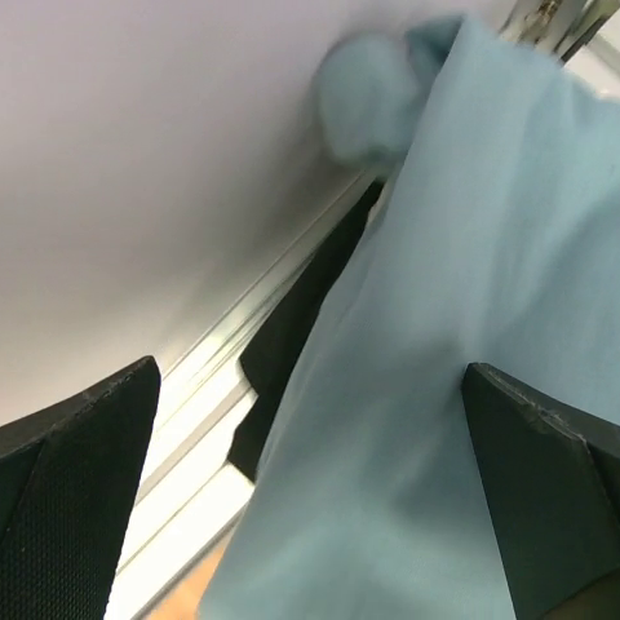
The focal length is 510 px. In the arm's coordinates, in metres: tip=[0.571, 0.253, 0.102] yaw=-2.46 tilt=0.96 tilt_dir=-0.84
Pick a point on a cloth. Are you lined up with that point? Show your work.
Cloth: at (552, 242)
Spot straight below the gripper: (316, 374)
Error right in the picture ≈ 0.072 m
Error up in the picture ≈ 0.039 m
Picture right, in the arm's axes = (cos(yaw), sin(yaw)) = (cos(-2.46), sin(-2.46)) = (-0.777, -0.630)
Picture up, in the arm's axes = (-sin(yaw), cos(yaw)) = (0.630, -0.777)
Move = error right · picture right + error up · picture up = 0.072 · (-0.777, -0.630) + 0.039 · (0.630, -0.777) = (-0.031, -0.076) m
New position = tip + move = (0.571, 0.253) + (-0.031, -0.076) = (0.540, 0.177) m
Length of the move = √((-0.031)² + (-0.076)²) = 0.082 m
Lined up (within 0.02 m)? 0.082 ≥ 0.02, so no
